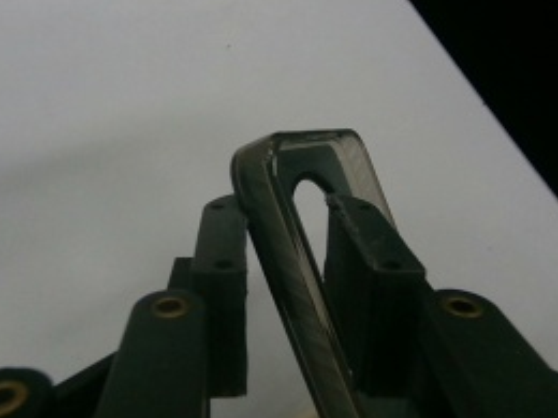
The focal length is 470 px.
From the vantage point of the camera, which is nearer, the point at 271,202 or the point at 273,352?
the point at 271,202

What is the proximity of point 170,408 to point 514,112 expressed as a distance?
0.87 m

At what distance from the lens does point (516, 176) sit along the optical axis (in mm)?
411

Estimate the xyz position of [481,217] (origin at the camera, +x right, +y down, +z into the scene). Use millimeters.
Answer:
(151, 6, 358)

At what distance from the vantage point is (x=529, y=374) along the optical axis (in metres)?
0.06

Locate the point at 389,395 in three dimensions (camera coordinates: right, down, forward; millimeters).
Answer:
(20, 33, 85)

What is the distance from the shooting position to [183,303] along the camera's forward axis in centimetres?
7.1

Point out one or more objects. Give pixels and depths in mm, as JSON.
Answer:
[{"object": "case", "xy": [299, 266], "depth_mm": 97}]

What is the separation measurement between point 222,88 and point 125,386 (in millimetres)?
233

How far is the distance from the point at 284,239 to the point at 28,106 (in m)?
0.16

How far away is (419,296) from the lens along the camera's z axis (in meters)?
0.08

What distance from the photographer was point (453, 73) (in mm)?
431

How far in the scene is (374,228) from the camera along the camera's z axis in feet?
0.30

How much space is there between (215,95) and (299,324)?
0.637 ft

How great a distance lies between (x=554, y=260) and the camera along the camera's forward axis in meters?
0.39

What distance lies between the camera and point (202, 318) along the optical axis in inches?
2.69

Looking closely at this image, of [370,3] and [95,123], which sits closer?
[95,123]

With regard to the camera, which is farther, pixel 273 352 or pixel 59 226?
pixel 273 352
